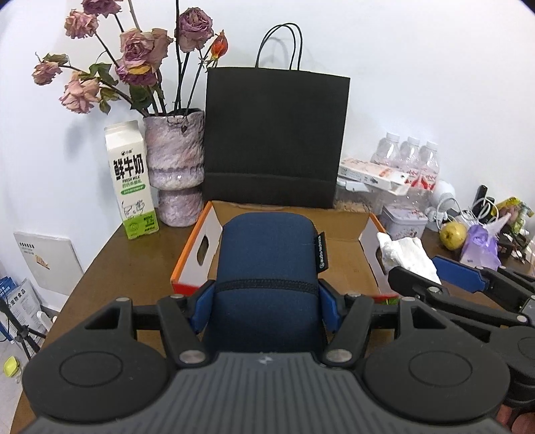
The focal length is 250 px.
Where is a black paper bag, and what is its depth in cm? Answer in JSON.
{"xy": [273, 137], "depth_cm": 42.4}
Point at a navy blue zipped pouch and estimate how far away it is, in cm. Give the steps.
Pixel: (268, 264)
Edges: (215, 282), (318, 282)
Span in pixels = 318 - 215 = 103 px
Actual span ≈ 5.8 cm
Distance from the camera = focal length × actual span / span in pixels = 250 × 5.8 / 103 = 14.1 cm
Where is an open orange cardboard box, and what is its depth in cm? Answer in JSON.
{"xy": [192, 264], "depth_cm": 34.7}
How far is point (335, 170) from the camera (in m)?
0.45
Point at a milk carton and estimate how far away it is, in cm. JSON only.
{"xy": [130, 180], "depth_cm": 41.6}
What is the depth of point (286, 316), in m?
0.12
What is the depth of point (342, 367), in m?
0.06
